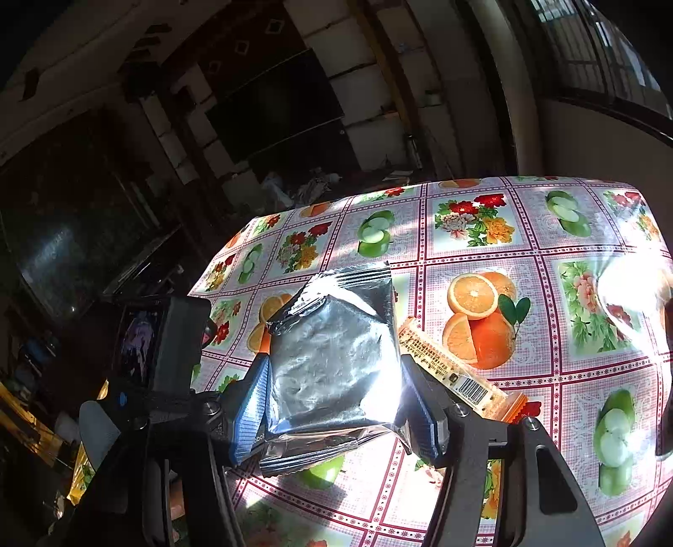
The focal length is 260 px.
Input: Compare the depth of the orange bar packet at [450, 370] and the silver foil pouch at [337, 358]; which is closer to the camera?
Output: the silver foil pouch
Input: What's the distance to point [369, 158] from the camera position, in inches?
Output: 81.3 in
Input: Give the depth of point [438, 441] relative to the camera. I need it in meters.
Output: 0.064 m
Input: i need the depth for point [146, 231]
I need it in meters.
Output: 2.679 m
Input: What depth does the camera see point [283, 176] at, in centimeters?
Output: 237.5 cm
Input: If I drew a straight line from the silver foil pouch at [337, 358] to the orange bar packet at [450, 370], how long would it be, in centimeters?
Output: 10.9 cm
